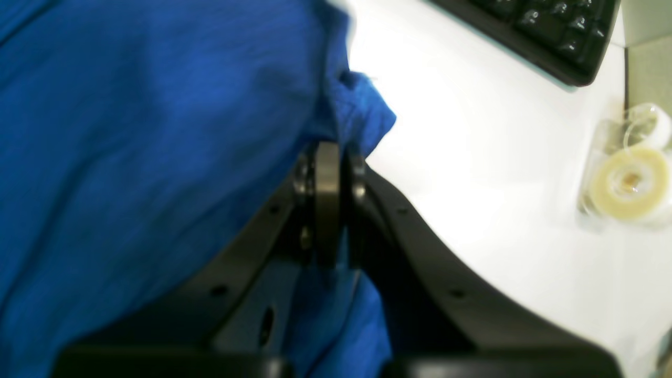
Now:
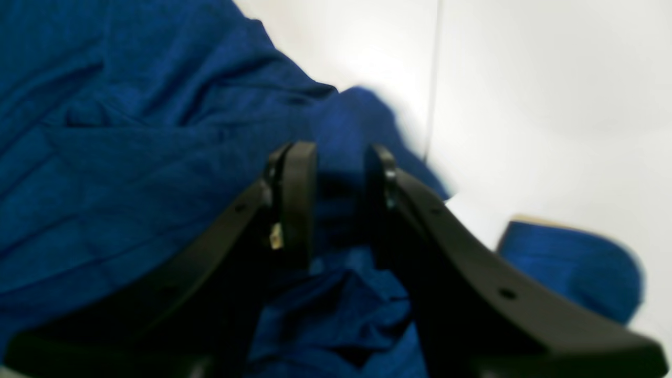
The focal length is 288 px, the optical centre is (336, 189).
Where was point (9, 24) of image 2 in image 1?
out of view
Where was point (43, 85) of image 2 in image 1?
out of view
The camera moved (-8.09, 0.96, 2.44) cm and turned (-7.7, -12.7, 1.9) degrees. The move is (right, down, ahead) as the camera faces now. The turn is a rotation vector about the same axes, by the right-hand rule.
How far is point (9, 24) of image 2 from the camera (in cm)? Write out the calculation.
Same point in image 1: out of view, so can't triangulate
Depth by eye ≈ 14.8 cm
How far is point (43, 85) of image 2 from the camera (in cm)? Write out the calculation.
Same point in image 1: out of view, so can't triangulate
Depth by eye ≈ 14.9 cm
